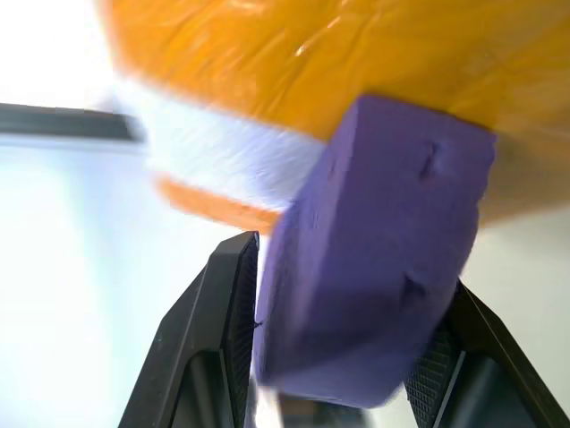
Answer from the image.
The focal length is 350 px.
Input: What's the camera's distance to the purple block at column 378, row 268? No need to be exact.
Output: 6 cm
Input: Estimate depth: point column 429, row 207. No need to be exact.
Output: 6 cm
Input: Find the depth of point column 497, row 86. No need to be exact.
Output: 6 cm
Input: The purple block at column 378, row 268 to point column 383, row 135, how far? No need to be exact.
Output: 2 cm
Input: Roughly how far is point column 506, row 341 from point column 497, row 86 in the actual scene? No need to be exact.
Output: 5 cm
Input: i need the depth for point column 377, row 386
No need to be exact.
Output: 7 cm
